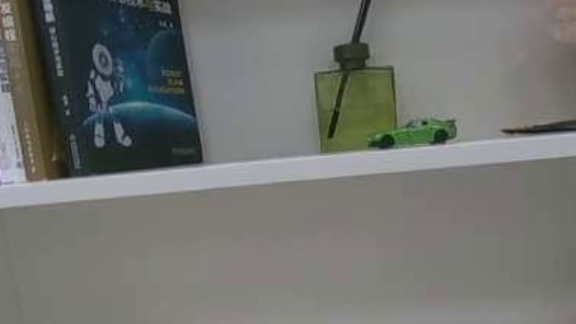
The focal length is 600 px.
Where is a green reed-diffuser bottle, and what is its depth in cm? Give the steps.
Pixel: (354, 94)
Edge pixels: (316, 99), (394, 94)
Size in the image = sqrt((394 - 316)**2 + (99 - 94)**2) = 78 px
True size ~ 8.7 cm
Depth = focal length * true size / size in the image = 600 * 8.7 / 78 = 66.9 cm
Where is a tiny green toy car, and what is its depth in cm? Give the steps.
Pixel: (418, 132)
Edge pixels: (369, 137), (456, 128)
Size in the image = sqrt((456 - 369)**2 + (137 - 128)**2) = 87 px
True size ~ 7.9 cm
Depth = focal length * true size / size in the image = 600 * 7.9 / 87 = 54.5 cm
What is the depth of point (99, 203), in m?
0.72
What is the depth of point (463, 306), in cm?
74.4
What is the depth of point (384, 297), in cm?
74.2
